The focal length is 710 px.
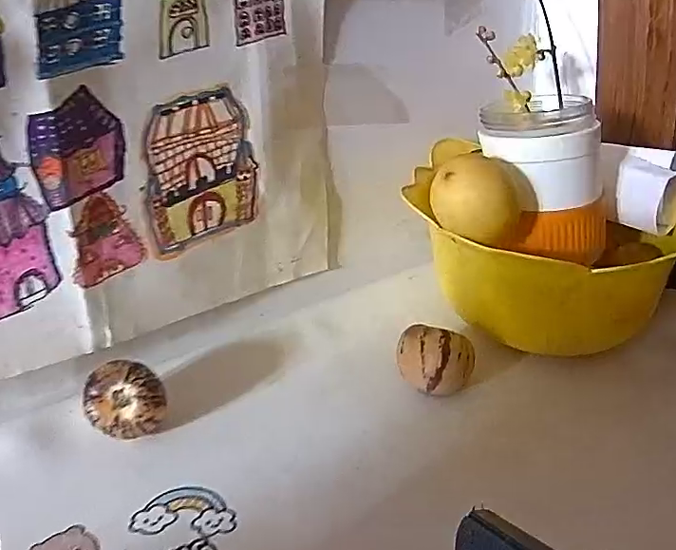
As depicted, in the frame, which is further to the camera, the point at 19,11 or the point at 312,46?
the point at 312,46

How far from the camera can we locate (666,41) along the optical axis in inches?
18.66

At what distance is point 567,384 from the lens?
0.46 meters

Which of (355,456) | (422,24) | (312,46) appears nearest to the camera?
(355,456)

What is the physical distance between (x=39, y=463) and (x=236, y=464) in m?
0.13

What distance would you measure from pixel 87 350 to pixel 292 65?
233 mm

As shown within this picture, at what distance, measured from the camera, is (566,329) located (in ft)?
1.46

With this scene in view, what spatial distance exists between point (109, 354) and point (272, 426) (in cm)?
12.8

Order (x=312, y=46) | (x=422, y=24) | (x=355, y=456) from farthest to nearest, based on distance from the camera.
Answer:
(x=422, y=24) > (x=312, y=46) > (x=355, y=456)

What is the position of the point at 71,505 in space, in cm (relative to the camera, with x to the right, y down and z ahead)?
(-15.1, 13.2, 37.2)

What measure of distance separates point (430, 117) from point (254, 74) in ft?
0.53

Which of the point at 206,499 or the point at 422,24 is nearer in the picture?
the point at 206,499

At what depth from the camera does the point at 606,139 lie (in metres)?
0.55

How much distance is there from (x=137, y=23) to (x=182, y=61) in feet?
0.13

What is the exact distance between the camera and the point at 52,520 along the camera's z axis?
36.3 cm

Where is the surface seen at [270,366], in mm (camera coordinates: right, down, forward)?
(-47, 63, 486)

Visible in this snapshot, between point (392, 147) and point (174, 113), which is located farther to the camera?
point (392, 147)

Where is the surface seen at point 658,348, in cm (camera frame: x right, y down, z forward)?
(23.7, 4.8, 48.4)

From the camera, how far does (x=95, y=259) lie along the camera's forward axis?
1.400 feet

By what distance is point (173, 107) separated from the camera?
0.43m

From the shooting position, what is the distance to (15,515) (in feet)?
1.19

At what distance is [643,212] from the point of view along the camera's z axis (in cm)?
45.8

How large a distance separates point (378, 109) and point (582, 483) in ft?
0.98
